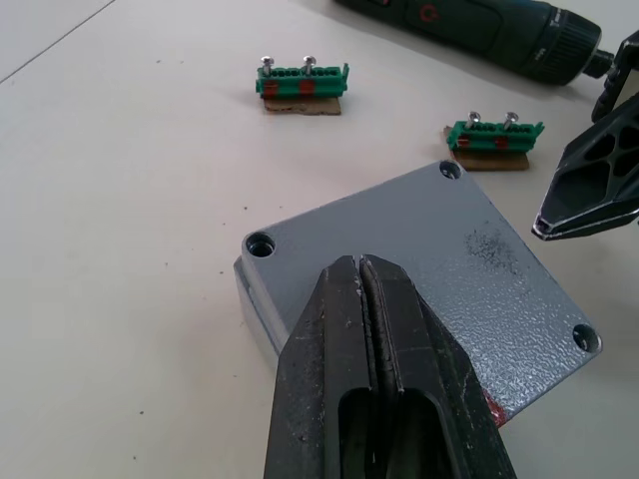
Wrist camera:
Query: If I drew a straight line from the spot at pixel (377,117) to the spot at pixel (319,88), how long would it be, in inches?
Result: Straight line: 1.4 inches.
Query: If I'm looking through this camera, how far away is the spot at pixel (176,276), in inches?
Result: 6.0 inches from the camera.
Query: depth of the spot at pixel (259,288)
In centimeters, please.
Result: Approximately 10.5 centimeters.
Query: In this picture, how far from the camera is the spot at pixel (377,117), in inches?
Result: Somewhere near 8.3 inches.
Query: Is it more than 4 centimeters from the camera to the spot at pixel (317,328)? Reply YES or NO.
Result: YES
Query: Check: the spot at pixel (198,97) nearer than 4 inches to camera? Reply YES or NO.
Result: NO
